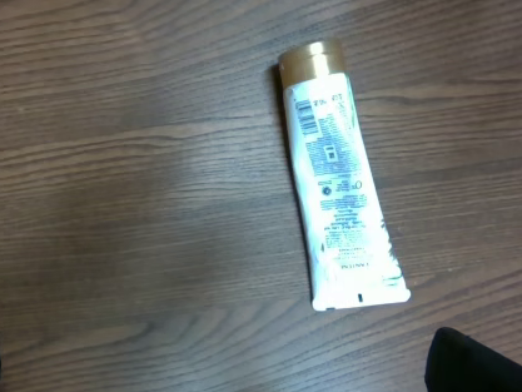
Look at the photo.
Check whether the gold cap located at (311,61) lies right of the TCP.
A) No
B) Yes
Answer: B
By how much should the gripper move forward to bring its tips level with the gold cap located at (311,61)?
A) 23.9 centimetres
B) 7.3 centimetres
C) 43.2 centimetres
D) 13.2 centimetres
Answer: A
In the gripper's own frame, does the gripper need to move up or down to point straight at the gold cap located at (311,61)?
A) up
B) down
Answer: A
